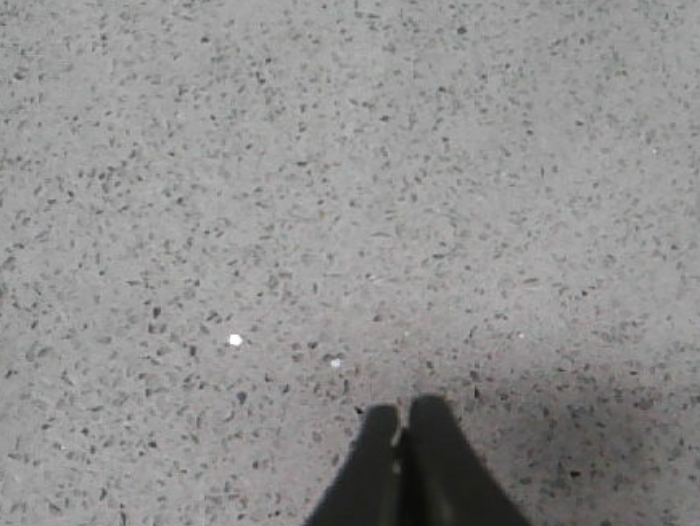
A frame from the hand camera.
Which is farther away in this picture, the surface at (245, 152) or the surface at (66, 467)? surface at (245, 152)
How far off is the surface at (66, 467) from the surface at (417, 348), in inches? 3.7
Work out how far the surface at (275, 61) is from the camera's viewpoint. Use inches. 9.8
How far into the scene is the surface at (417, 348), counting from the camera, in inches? 8.6
